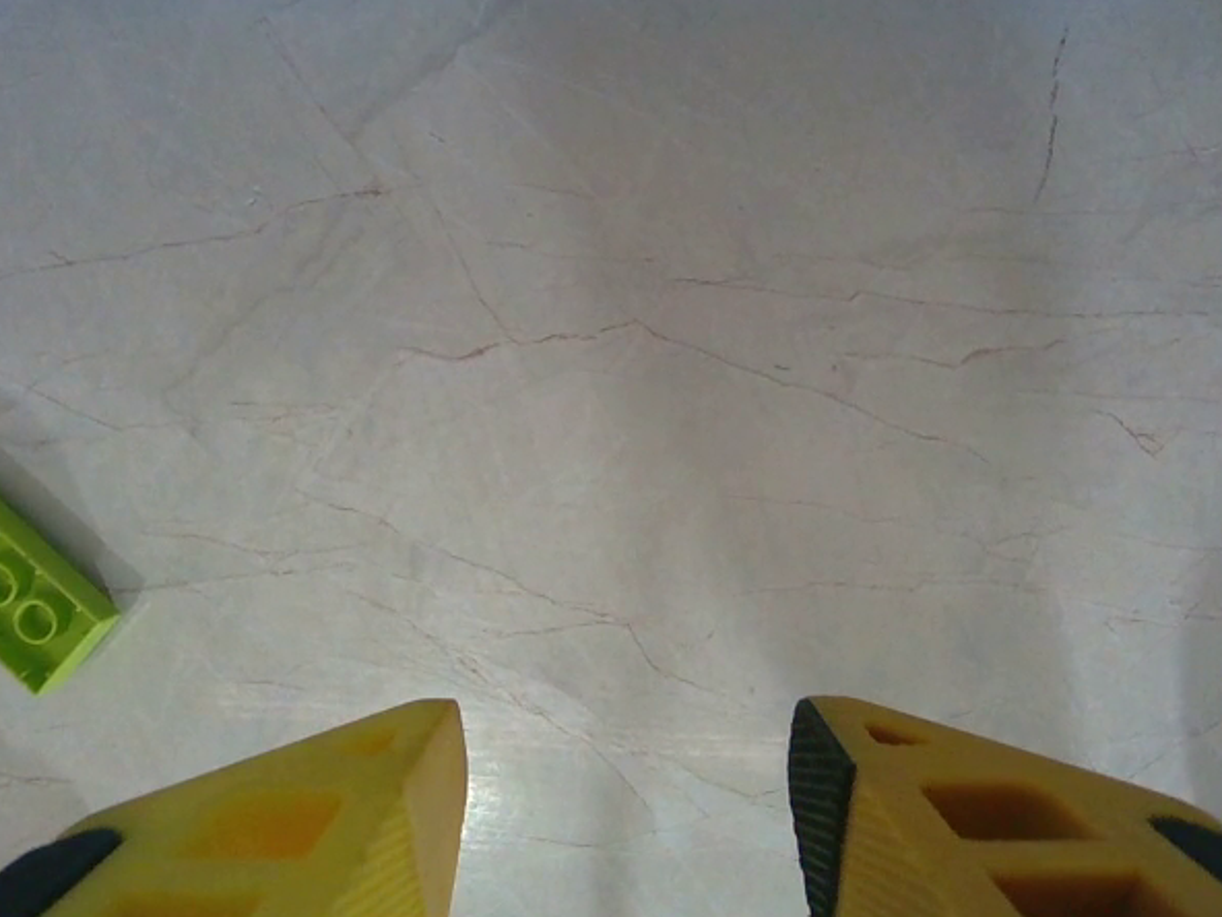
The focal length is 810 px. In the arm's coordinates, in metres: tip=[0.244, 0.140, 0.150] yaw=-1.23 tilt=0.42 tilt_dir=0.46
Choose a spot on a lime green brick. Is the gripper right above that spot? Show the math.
Lime green brick: at (36, 610)
Spot straight below the gripper: (652, 542)
Error right in the picture ≈ -0.183 m
Error up in the picture ≈ -0.018 m
Picture right, in the arm's axes = (cos(yaw), sin(yaw)) = (cos(-1.23), sin(-1.23)) = (0.334, -0.942)
Picture up, in the arm's axes = (-sin(yaw), cos(yaw)) = (0.942, 0.334)
Move = error right × picture right + error up × picture up = -0.183 × (0.334, -0.942) + (-0.018) × (0.942, 0.334) = (-0.078, 0.166) m
Goal = tip + move = (0.244, 0.140) + (-0.078, 0.166) = (0.166, 0.306) m
Length of the move = √((-0.078)² + 0.166²) = 0.183 m
Lined up (within 0.02 m)? 0.183 ≥ 0.02, so no
